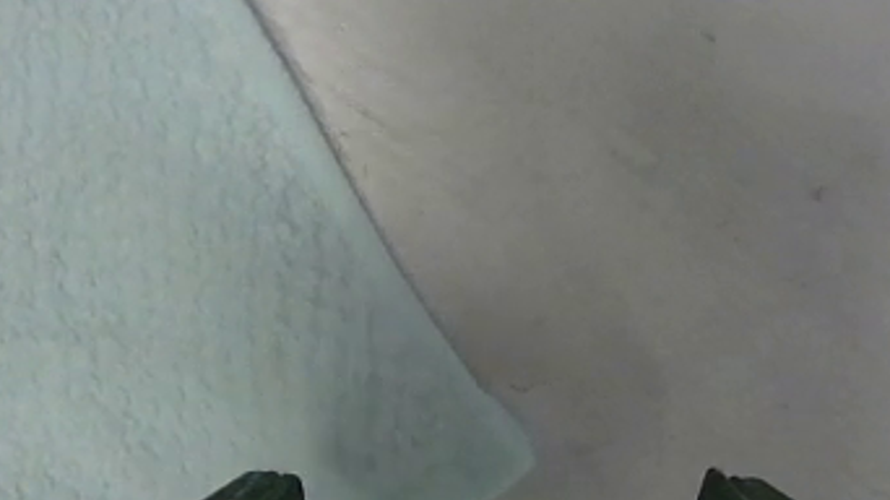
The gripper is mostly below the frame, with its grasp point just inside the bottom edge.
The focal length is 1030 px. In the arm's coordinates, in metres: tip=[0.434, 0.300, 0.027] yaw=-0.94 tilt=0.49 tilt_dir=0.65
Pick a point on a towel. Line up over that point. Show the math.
Towel: pixel (35, 266)
Where the gripper would land: (484, 431)
Gap right in the picture ≈ -0.069 m
Gap up in the picture ≈ 0.027 m
Picture right, in the arm's axes = (cos(yaw), sin(yaw)) = (cos(-0.94), sin(-0.94)) = (0.590, -0.808)
Picture up, in the arm's axes = (-sin(yaw), cos(yaw)) = (0.808, 0.590)
Move = gap right · picture right + gap up · picture up = -0.069 · (0.590, -0.808) + 0.027 · (0.808, 0.590) = (-0.019, 0.072) m
Goal = tip + move = (0.434, 0.300) + (-0.019, 0.072) = (0.415, 0.372) m
Distance to move = √((-0.019)² + 0.072²) = 0.074 m
Already lined up (within 0.02 m)? 0.074 ≥ 0.02, so no
